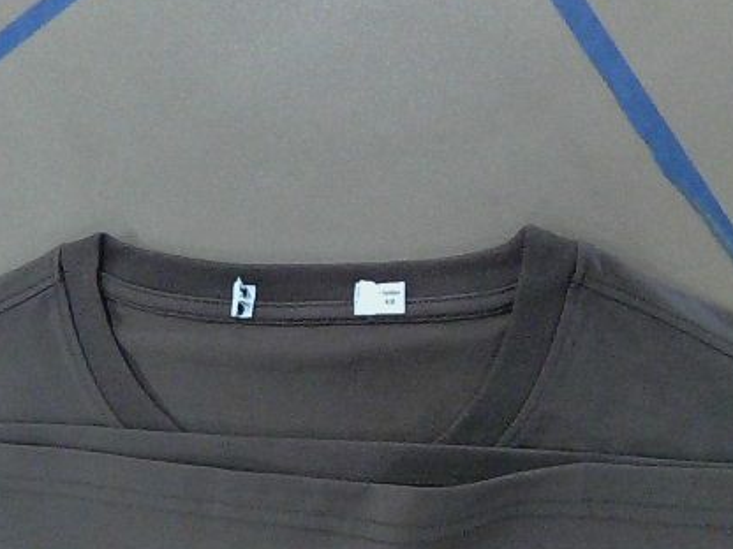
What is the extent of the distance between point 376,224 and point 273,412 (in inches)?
3.27

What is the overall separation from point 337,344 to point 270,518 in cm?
7.4

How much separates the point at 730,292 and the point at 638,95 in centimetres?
7.6

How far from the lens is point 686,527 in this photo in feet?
0.933

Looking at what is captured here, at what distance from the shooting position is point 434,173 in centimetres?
30.7

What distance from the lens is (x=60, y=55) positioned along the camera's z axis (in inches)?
13.27

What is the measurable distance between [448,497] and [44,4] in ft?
0.844

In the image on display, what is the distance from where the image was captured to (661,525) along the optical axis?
0.938ft

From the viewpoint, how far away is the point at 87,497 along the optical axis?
1.070 feet

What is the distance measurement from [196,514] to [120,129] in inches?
6.24

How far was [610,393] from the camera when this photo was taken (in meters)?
0.292

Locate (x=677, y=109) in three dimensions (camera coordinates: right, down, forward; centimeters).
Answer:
(10.8, -5.7, 29.2)

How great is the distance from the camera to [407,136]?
0.309 meters

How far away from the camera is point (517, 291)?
0.299m

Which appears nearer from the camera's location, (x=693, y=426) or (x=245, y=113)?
(x=693, y=426)

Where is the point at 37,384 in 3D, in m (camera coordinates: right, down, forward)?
(-0.137, 0.046, 0.332)

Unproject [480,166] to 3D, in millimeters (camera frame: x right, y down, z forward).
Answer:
(42, -40, 304)

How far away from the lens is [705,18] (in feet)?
0.957

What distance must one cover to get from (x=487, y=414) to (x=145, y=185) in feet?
0.532

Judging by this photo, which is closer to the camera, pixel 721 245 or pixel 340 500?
pixel 721 245
